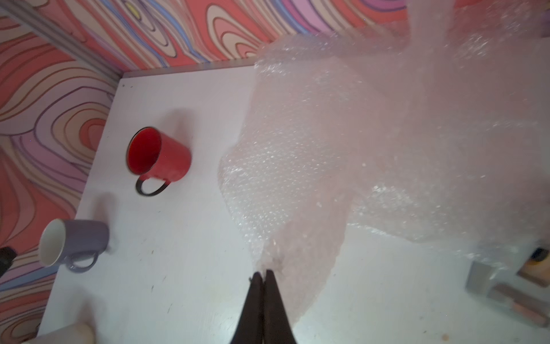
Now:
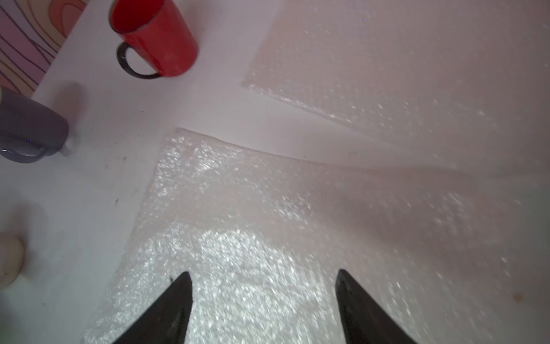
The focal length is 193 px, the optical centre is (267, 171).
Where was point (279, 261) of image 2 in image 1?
hidden
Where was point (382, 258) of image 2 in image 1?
[343, 313]
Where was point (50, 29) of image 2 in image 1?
[83, 147]
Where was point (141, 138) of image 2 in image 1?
[161, 234]
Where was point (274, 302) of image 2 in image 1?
out of view
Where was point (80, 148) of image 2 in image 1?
[120, 247]
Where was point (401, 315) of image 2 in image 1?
out of view
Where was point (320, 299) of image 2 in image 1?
out of view
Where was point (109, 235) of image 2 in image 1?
[151, 314]
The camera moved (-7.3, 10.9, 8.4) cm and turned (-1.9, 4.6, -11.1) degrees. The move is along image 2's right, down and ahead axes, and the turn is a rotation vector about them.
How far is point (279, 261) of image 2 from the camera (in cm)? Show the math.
Same point in image 1: hidden, so can't triangulate
Estimated depth ≈ 22.0 cm
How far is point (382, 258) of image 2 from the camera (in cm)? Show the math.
Same point in image 1: (343, 313)
Lens distortion: small, but non-square pixels can throw off triangulation
Estimated depth ≈ 20.3 cm
